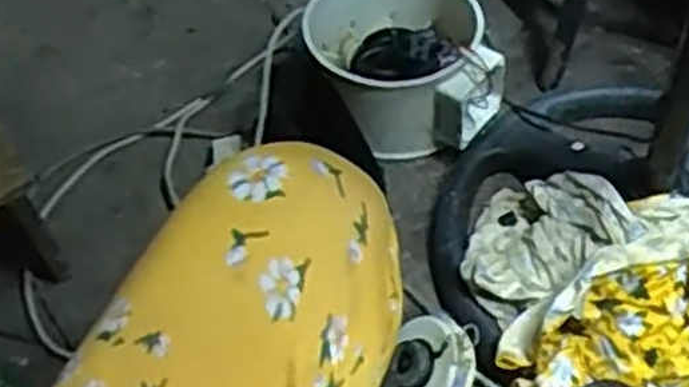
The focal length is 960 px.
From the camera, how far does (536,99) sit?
1089 millimetres

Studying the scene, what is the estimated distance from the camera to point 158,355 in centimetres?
46.6

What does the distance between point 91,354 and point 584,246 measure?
541mm

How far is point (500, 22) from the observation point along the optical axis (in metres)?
1.189

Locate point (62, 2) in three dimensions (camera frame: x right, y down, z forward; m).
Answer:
(-0.344, -0.236, 1.218)

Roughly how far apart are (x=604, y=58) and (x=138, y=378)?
0.853 metres

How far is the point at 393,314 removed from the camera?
54.1cm

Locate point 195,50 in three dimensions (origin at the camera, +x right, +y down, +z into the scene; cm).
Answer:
(-18.3, -17.9, 121.6)

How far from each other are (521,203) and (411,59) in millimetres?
191

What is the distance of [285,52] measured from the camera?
1.164 metres

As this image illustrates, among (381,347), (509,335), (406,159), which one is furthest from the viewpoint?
(406,159)

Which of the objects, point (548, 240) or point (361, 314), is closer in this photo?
point (361, 314)

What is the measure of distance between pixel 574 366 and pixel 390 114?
33.7 cm

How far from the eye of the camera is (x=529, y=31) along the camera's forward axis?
118.6cm

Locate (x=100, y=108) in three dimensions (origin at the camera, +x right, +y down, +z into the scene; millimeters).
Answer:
(-278, -99, 1145)

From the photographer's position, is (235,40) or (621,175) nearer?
(621,175)

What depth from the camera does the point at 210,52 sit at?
121.0 cm

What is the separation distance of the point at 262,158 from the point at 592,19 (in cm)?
77.4

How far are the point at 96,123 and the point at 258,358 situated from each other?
0.714 metres

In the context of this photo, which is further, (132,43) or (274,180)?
(132,43)

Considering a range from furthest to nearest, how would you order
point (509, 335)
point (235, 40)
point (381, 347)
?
point (235, 40)
point (509, 335)
point (381, 347)

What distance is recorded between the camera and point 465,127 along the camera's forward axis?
1069 millimetres

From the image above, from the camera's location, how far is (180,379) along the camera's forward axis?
1.523 ft
